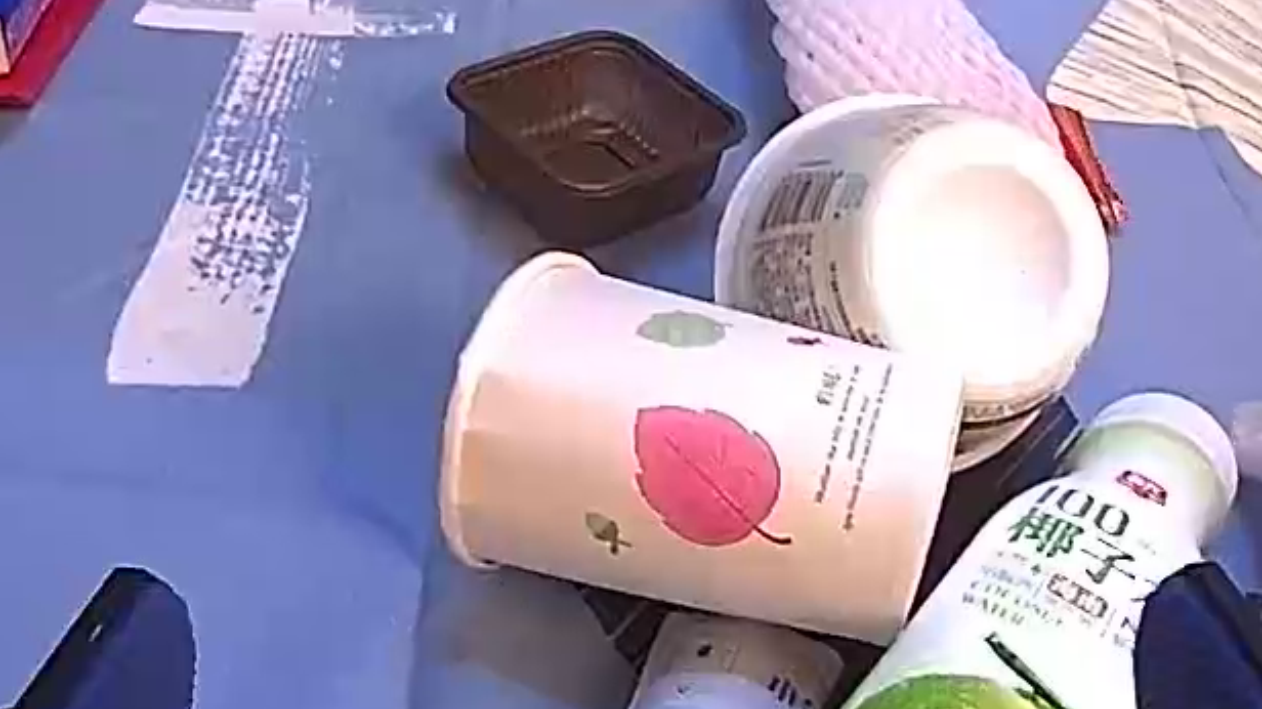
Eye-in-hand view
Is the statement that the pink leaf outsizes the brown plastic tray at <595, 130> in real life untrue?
yes
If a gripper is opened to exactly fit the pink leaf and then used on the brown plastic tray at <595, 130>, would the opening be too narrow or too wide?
too narrow
